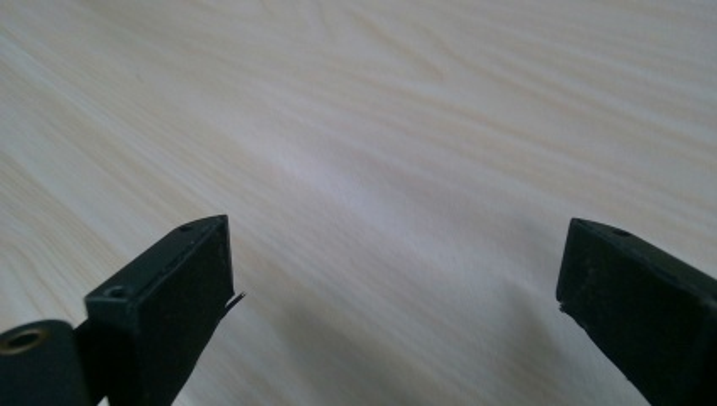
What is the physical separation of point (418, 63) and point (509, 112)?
46 mm

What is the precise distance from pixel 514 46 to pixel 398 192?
0.094 meters

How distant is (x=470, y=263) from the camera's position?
0.386 feet

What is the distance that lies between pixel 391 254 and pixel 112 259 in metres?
0.096

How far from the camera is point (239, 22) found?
0.617 ft

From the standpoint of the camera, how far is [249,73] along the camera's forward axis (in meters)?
0.168

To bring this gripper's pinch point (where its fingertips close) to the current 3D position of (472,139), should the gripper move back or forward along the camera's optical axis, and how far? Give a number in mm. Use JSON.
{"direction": "forward", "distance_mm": 29}

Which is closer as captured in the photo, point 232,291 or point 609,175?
point 232,291

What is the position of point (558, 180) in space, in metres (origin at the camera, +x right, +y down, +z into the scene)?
(0.071, -0.008, 0.130)

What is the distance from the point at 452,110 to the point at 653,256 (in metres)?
0.095

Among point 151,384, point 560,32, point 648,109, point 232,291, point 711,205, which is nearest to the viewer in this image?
point 151,384

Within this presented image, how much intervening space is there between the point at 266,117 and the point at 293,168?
0.030m

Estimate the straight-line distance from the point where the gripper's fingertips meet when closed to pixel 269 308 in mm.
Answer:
45

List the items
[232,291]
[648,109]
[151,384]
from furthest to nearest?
[648,109] → [232,291] → [151,384]

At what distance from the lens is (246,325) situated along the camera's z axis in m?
0.113

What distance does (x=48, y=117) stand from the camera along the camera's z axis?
0.535ft

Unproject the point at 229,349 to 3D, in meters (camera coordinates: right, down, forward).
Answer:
(-0.039, 0.044, 0.110)

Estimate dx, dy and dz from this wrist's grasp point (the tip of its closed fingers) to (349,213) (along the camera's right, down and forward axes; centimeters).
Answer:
(-1.2, -0.3, 1.7)

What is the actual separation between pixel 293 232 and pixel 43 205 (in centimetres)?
9.9

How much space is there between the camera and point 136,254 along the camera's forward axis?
126 millimetres

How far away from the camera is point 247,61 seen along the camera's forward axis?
0.172 meters

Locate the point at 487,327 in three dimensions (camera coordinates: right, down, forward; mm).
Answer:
(38, 37, 108)

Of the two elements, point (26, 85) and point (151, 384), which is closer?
point (151, 384)

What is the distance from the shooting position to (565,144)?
138 millimetres

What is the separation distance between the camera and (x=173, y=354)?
0.066m

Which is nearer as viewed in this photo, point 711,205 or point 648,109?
point 711,205

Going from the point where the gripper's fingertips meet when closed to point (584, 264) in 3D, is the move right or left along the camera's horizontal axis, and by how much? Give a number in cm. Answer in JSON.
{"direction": "right", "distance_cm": 4.1}
